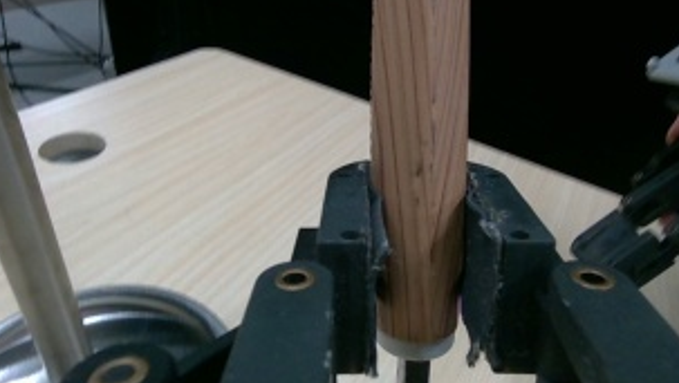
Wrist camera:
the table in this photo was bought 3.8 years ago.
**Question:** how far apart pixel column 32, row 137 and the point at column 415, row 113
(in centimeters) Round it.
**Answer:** 44 centimeters

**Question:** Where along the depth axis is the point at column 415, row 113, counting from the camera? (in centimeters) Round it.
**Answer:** 9 centimeters

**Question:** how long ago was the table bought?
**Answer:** it was bought 3.8 years ago.

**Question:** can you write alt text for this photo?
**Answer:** a dark robot gripper holds a round wooden rod over a pale wood-grain table, with a shiny metal dish at the lower left.

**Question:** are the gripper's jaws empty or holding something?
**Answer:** they're closed around a wooden rod.

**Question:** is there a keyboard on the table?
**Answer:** no, there's no keyboard in view.

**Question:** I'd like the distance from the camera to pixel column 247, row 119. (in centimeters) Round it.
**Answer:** 50 centimeters

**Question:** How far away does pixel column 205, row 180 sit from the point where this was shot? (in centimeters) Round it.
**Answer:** 41 centimeters

